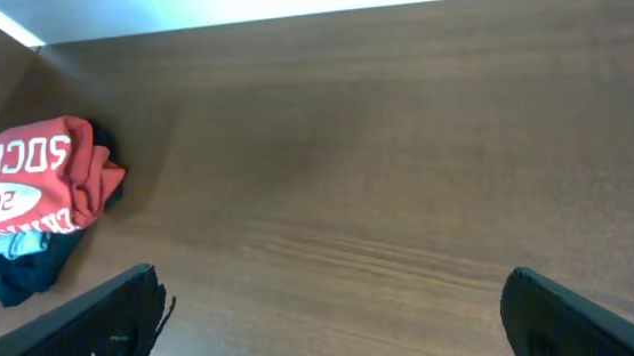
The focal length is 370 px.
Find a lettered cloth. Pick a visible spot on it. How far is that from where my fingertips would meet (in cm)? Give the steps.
Where the fingertips would meet: pixel (330, 285), depth ~ 9.5 cm
Lettered cloth: pixel (43, 175), depth ~ 53.1 cm
Forward = object depth - fingertip depth = 53.1 - 9.5 = 43.6 cm
Right of the fingertips ~ -41.6 cm
Down from the fingertips ~ 0.3 cm
Distance = sqrt(forward**2 + right**2 + down**2) = sqrt(43.6**2 + (-41.6)**2 + 0.3**2) = 60.3 cm
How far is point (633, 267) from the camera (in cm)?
34.6
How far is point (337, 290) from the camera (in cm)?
42.5
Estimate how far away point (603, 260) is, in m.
0.35
